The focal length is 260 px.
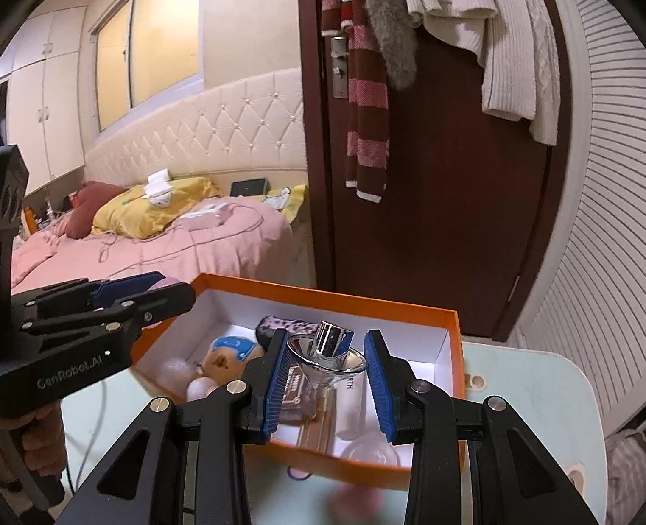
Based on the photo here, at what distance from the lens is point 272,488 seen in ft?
0.410

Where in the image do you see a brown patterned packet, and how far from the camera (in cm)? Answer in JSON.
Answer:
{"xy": [295, 388], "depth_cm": 16.3}

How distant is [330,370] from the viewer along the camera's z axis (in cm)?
10.4

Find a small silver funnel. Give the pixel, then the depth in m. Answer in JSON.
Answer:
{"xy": [327, 356], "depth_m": 0.109}

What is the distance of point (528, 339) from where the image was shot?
673 millimetres

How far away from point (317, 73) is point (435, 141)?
0.385 m

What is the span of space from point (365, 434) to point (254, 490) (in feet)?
0.300

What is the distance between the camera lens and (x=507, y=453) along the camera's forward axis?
41mm

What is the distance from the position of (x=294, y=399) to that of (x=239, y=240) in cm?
51.1

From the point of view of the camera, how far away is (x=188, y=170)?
0.948m

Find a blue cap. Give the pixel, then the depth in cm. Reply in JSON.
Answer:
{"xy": [235, 343], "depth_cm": 21.0}

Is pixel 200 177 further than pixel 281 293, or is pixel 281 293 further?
pixel 200 177

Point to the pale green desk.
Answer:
(535, 395)

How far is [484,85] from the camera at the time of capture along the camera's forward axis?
0.445 meters

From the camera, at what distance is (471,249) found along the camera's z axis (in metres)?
0.720

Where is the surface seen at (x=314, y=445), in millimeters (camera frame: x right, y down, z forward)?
(-6, 128, 150)

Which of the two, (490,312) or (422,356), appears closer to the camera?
(422,356)

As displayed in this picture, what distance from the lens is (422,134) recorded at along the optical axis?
0.608 metres

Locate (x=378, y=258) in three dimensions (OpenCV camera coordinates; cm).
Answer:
(18.6, -1.4, 86.2)

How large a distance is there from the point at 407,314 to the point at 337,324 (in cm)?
6.1

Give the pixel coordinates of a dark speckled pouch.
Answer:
[289, 325]

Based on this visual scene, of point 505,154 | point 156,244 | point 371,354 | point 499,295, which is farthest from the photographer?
point 499,295
